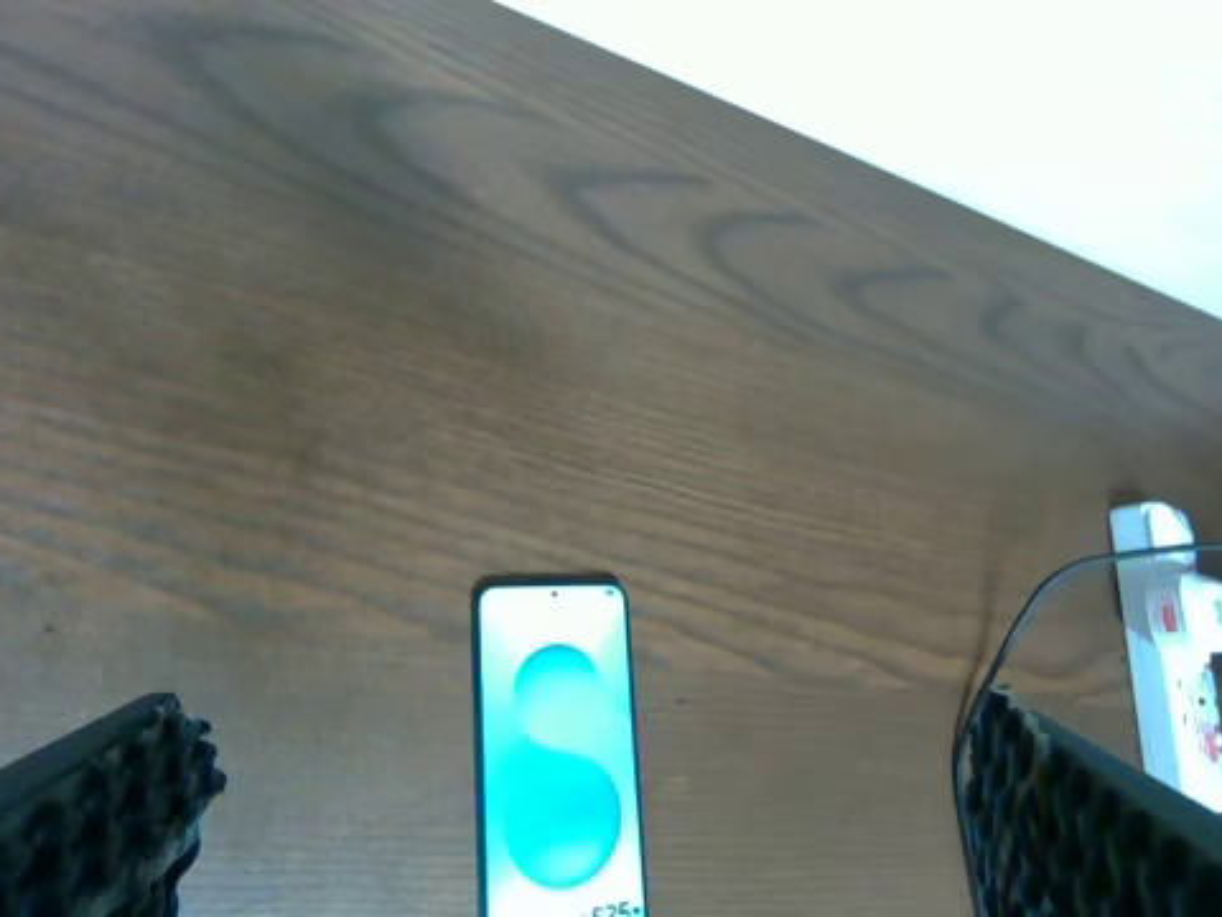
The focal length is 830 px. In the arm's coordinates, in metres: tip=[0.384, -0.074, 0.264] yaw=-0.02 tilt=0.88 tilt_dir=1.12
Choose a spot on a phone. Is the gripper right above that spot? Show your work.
Phone: at (553, 678)
Going straight down, the gripper lands at: (283, 736)
Gap right in the picture ~ 0.110 m
Gap up in the picture ~ 0.026 m
Picture right, in the arm's axes = (cos(yaw), sin(yaw)) = (cos(-0.02), sin(-0.02)) = (1.000, -0.020)
Picture up, in the arm's axes = (-sin(yaw), cos(yaw)) = (0.020, 1.000)
Move = gap right * picture right + gap up * picture up = 0.110 * (1.000, -0.020) + 0.026 * (0.020, 1.000) = (0.111, 0.024) m
New position = tip + move = (0.384, -0.074) + (0.111, 0.024) = (0.495, -0.050) m
Length of the move = sqrt(0.111**2 + 0.024**2) = 0.114 m
Lined up (within 0.02 m)? 0.114 >= 0.02, so no
